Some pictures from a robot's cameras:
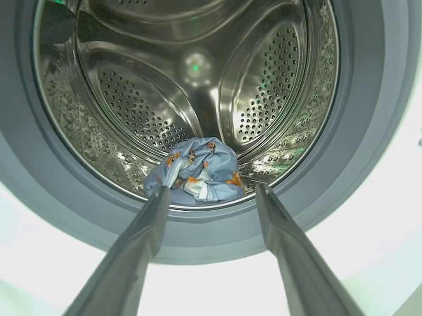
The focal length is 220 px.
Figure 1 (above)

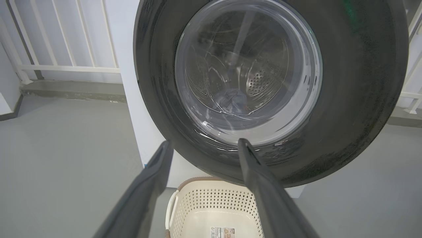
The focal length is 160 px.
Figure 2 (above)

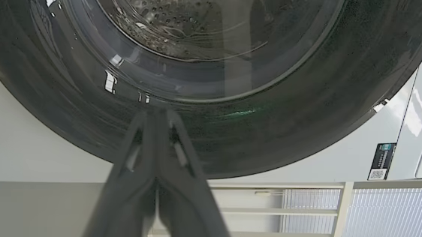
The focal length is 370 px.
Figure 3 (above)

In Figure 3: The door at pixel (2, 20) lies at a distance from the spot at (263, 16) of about 0.254 m.
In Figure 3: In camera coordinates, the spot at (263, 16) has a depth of 0.365 m.
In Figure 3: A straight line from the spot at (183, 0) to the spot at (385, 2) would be 0.185 m long.
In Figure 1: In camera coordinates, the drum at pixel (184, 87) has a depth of 0.452 m.
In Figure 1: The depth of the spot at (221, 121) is 0.477 m.
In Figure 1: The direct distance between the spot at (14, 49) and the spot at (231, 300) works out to 0.310 m.
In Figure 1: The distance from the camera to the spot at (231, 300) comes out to 0.248 m.
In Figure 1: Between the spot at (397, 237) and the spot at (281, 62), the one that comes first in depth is the spot at (397, 237).
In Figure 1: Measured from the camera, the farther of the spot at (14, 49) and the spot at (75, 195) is the spot at (75, 195).
